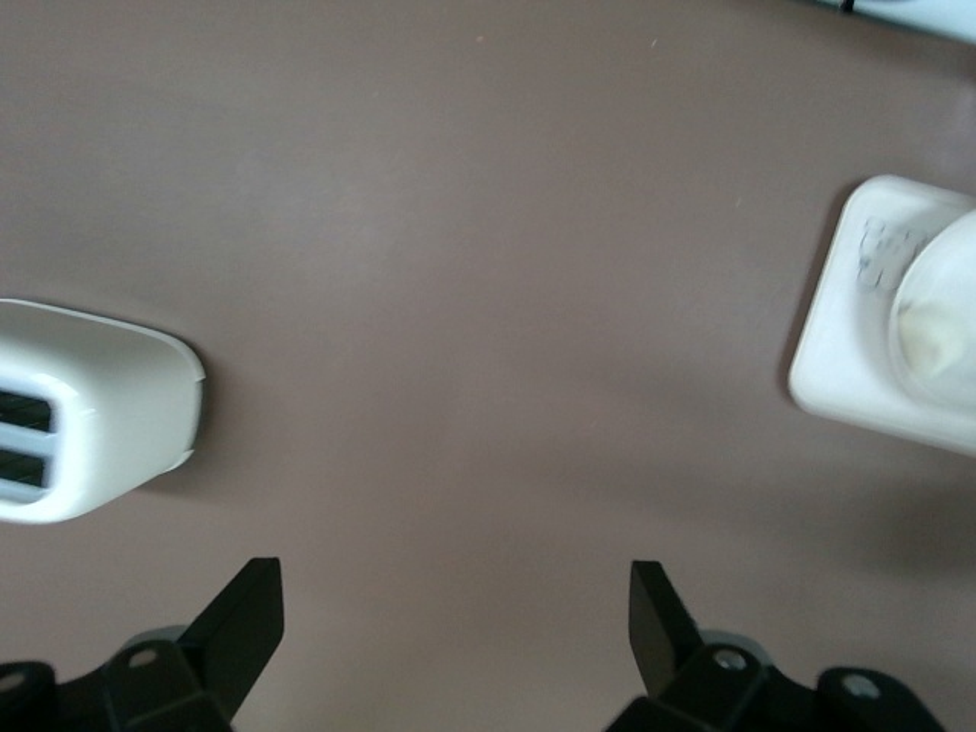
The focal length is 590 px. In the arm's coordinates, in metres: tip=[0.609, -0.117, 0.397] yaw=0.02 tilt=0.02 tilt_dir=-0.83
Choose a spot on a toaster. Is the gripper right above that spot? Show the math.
Toaster: at (92, 412)
Going straight down, the gripper lands at: (477, 394)
Offset right in the image ≈ -0.270 m
Offset up in the image ≈ 0.012 m (measured in the arm's xy plane; from this camera angle, the point appears below the landing spot)
Image right, in the arm's axes = (cos(yaw), sin(yaw)) = (cos(0.02), sin(0.02)) = (1.000, 0.020)
Image up, in the arm's axes = (-sin(yaw), cos(yaw)) = (-0.020, 1.000)
Move = offset right · image right + offset up · image up = -0.270 · (1.000, 0.020) + 0.012 · (-0.020, 1.000) = (-0.270, 0.007) m
New position = tip + move = (0.609, -0.117) + (-0.270, 0.007) = (0.339, -0.110) m
Distance to move = √((-0.270)² + 0.007²) = 0.270 m
Lined up (within 0.02 m)? 0.270 ≥ 0.02, so no
